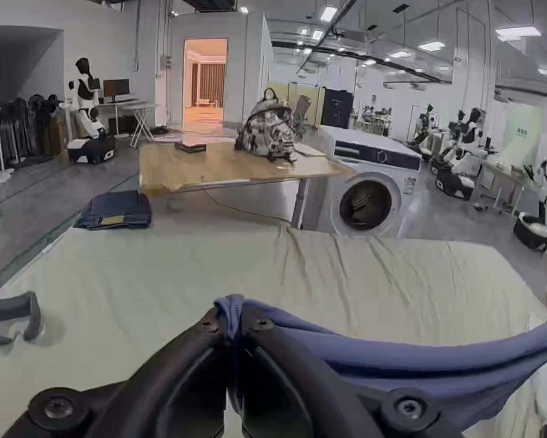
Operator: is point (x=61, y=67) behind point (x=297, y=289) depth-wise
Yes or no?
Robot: yes
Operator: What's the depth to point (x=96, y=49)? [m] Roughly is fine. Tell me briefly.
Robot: Its depth is about 3.2 m.
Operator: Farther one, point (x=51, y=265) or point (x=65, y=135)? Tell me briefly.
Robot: My answer is point (x=65, y=135).
